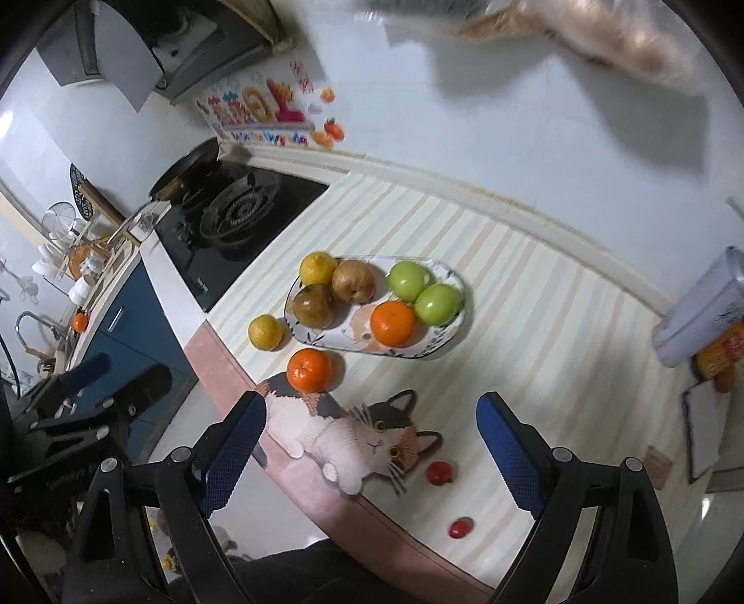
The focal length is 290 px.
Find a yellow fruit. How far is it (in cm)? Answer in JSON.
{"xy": [265, 331], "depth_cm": 42.2}
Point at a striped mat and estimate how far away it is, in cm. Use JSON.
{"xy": [535, 325], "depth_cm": 36.2}
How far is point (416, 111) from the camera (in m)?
0.38
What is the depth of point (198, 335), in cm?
52.6
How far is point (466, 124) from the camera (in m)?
0.34
